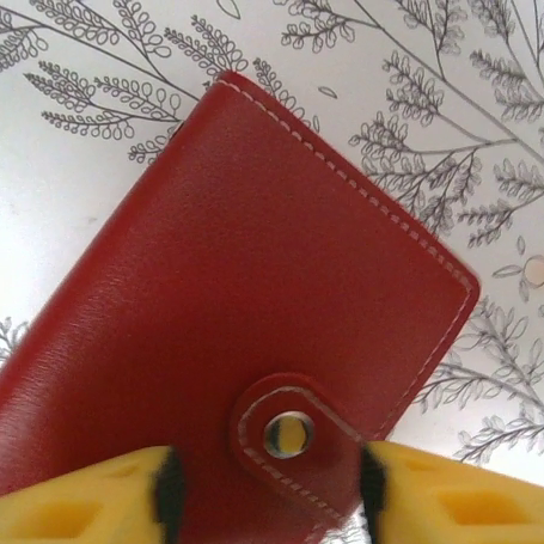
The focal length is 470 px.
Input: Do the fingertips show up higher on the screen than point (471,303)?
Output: no
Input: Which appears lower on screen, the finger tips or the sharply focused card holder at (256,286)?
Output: the finger tips
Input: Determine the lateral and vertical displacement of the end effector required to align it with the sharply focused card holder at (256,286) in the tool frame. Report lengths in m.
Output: left: 0.003 metres, up: 0.033 metres
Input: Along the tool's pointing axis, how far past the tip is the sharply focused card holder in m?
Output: 0.014 metres
